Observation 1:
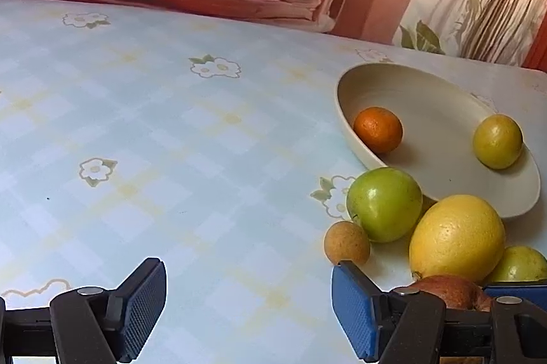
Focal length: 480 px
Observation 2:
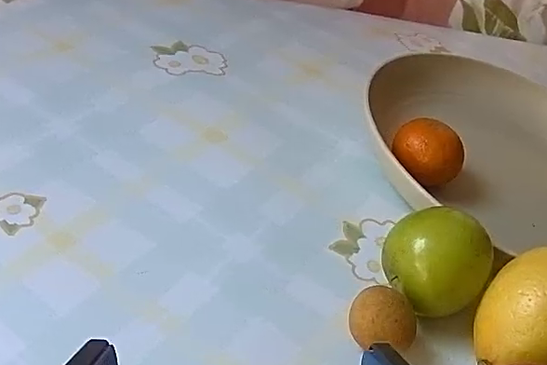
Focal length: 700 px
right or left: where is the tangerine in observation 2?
right

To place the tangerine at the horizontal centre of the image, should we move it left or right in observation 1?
left

